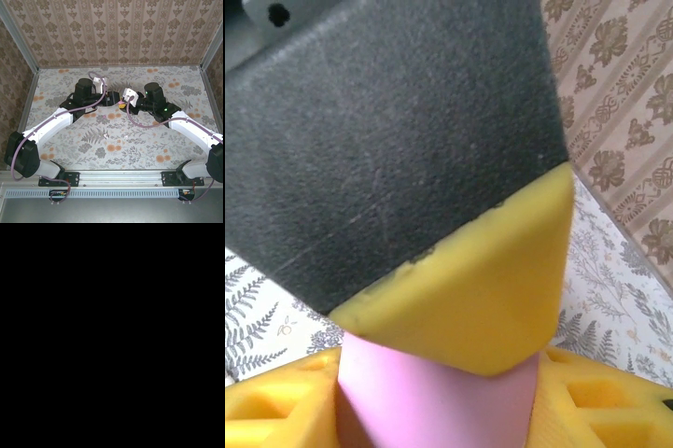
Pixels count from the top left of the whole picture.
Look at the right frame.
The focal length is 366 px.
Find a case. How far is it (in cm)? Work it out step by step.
Pixel: (425, 402)
Edge pixels: (340, 388), (531, 407)
Apparent size = √((531 − 340)² + (407 − 388)²) = 192 px
Physical size ≈ 3.9 cm
Distance from the camera = focal length × physical size ÷ apparent size = 366 × 3.9 ÷ 192 = 7.4 cm
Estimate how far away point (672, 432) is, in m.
0.054
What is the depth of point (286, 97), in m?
0.037
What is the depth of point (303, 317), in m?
0.323
